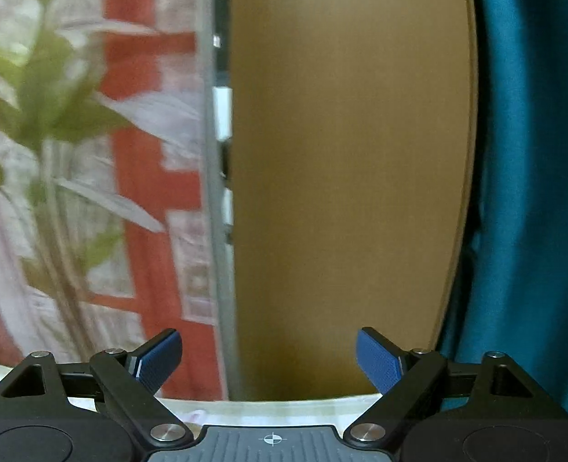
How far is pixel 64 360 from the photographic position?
457 mm

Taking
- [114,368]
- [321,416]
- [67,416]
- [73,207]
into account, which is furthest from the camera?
[321,416]

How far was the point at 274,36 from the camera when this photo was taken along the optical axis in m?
0.335

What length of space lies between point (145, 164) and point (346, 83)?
23.8 cm

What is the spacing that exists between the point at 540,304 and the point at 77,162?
54.4 centimetres

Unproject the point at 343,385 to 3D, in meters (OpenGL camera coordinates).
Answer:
(0.091, -0.228, -0.465)

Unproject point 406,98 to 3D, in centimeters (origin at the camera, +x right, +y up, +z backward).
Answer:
(13.9, 15.1, -34.7)

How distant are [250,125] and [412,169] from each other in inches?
7.46

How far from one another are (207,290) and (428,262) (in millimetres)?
275

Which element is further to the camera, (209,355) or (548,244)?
(209,355)

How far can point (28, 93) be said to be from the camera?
0.973 ft

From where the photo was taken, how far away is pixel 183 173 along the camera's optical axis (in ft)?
1.162

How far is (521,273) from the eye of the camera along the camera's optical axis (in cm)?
30.8

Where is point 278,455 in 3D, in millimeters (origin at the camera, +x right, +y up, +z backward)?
(-1, -39, -50)

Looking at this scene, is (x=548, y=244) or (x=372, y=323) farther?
(x=372, y=323)

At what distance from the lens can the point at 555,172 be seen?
0.264 meters

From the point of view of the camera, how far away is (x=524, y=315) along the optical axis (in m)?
0.302

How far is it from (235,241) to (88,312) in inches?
9.48

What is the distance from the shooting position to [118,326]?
42.0cm

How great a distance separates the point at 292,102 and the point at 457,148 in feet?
0.646

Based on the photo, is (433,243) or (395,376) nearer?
(395,376)

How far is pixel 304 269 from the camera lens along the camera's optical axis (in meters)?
0.411

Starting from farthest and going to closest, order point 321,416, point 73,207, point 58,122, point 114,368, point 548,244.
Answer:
1. point 321,416
2. point 73,207
3. point 58,122
4. point 548,244
5. point 114,368
